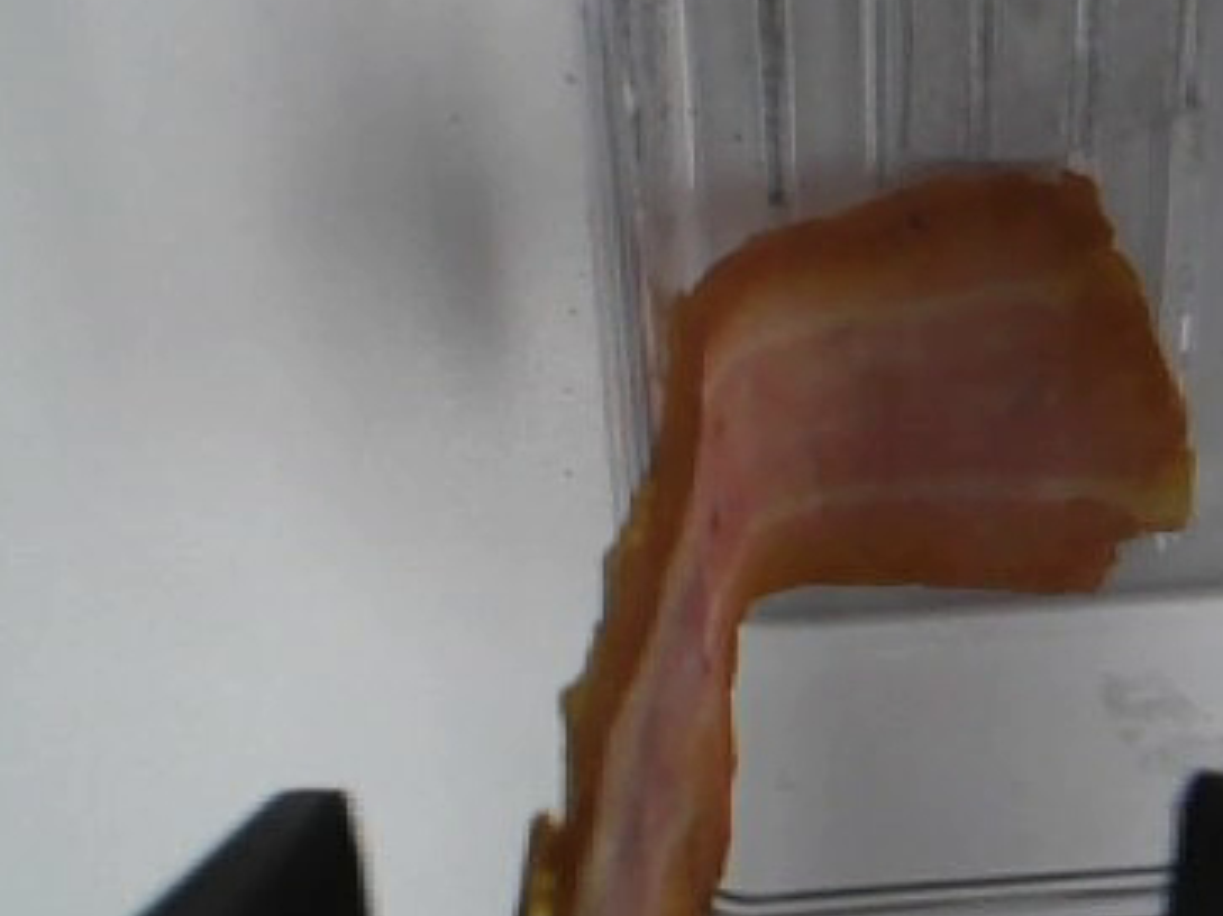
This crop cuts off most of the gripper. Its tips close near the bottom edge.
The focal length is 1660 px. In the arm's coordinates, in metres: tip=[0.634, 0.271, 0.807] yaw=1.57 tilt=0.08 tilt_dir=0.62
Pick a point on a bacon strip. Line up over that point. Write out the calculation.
Bacon strip: at (921, 388)
Where the gripper would land: (732, 592)
Error right in the image: about 0.021 m
Error up in the image: about 0.012 m
Image right, in the arm's axes = (cos(yaw), sin(yaw)) = (cos(1.57), sin(1.57)) = (0.001, 1.000)
Image up, in the arm's axes = (-sin(yaw), cos(yaw)) = (-1.000, 0.001)
Move = error right * image right + error up * image up = 0.021 * (0.001, 1.000) + 0.012 * (-1.000, 0.001) = (-0.012, 0.021) m
Goal = tip + move = (0.634, 0.271) + (-0.012, 0.021) = (0.622, 0.292) m
Distance to move = sqrt((-0.012)^2 + 0.021^2) = 0.024 m
Already lined up (within 0.02 m)? 0.024 >= 0.02, so no
